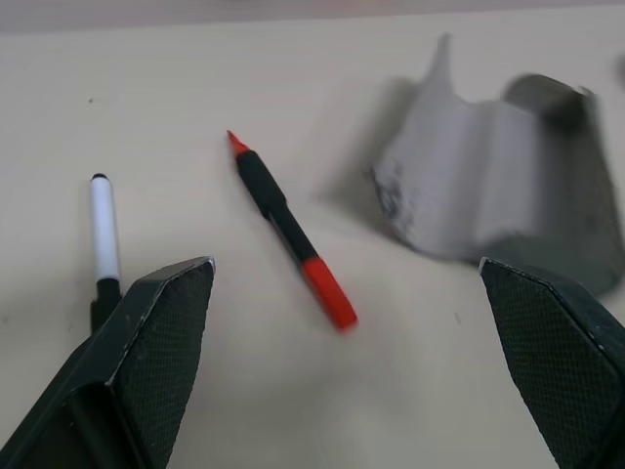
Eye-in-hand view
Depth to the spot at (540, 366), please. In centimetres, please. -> Roughly 7.6 cm from the viewpoint.
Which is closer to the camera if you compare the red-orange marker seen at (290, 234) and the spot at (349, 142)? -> Closer: the red-orange marker seen at (290, 234)
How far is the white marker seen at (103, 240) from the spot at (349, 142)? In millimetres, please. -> Best guess: 145 mm.
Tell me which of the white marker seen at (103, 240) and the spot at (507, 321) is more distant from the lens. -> The white marker seen at (103, 240) is deeper.
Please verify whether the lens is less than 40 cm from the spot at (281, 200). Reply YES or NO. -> YES
